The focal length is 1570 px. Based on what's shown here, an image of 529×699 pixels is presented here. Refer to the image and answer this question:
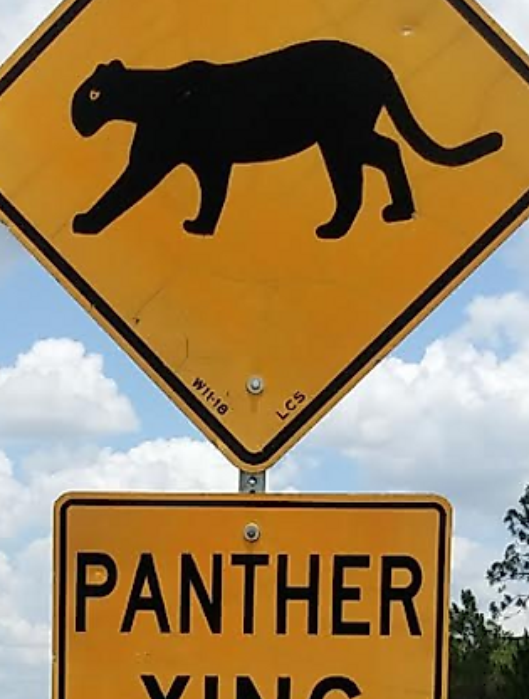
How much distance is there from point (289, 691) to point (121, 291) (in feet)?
2.58

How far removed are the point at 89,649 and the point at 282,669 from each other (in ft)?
1.13

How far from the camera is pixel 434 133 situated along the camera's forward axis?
2.91 metres

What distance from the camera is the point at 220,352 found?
2875mm

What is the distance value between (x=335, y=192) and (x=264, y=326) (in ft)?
0.91

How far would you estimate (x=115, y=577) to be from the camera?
9.09ft

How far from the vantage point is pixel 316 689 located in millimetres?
2745

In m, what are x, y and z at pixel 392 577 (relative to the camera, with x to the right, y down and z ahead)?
(0.23, 0.40, 2.79)

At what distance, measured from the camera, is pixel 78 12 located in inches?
116

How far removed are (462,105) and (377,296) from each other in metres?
0.39

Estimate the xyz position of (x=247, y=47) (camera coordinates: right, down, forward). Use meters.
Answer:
(-0.03, -0.56, 2.95)

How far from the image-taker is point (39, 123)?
115 inches

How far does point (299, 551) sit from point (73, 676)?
1.50ft

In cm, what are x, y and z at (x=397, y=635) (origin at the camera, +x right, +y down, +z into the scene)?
(23, 51, 277)

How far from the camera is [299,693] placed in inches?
108

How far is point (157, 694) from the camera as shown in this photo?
274 cm

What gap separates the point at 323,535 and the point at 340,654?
21 cm

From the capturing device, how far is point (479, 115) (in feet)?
9.61
